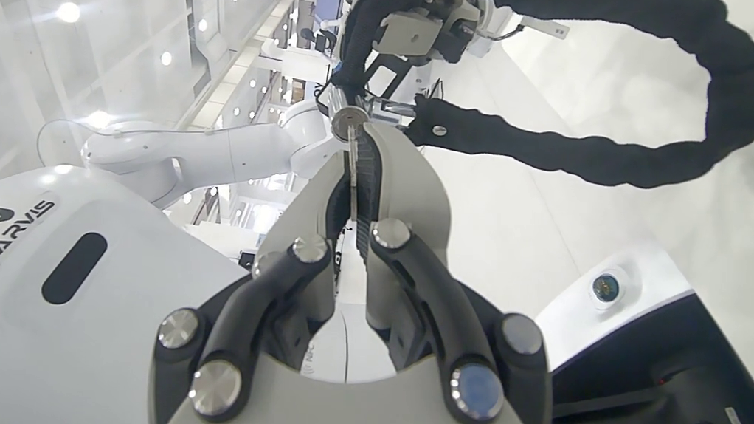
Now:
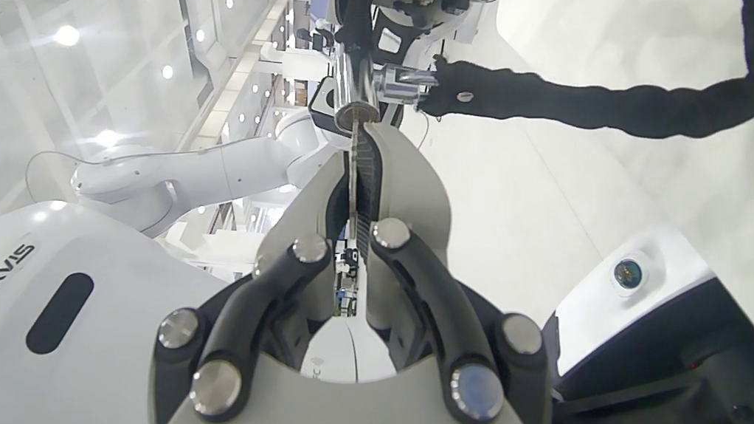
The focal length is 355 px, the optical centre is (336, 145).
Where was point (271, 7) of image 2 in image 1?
[277, 4]
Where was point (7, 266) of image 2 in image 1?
[27, 218]
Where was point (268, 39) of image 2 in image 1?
[270, 36]
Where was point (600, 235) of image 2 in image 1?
[581, 253]
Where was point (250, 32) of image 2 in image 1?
[253, 27]
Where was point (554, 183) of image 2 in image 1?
[541, 200]
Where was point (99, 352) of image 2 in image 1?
[110, 309]
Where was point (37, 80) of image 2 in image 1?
[35, 53]
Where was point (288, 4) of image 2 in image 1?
[294, 3]
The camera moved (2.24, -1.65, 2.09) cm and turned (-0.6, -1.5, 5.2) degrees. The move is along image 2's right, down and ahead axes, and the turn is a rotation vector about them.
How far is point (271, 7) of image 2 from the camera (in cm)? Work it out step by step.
Match in image 1: (277, 4)
Lens distortion: small
Corrected for the turn = (277, 4) rotated by (0.6, 1.5, -5.2) degrees = (274, 6)
Disparity in x = 274 - 271 = 3 px, too small to triangulate
Depth: about 661.1 cm
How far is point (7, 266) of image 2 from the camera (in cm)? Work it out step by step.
Match in image 1: (27, 218)
Lens distortion: too large to triangulate
Depth: about 27.3 cm
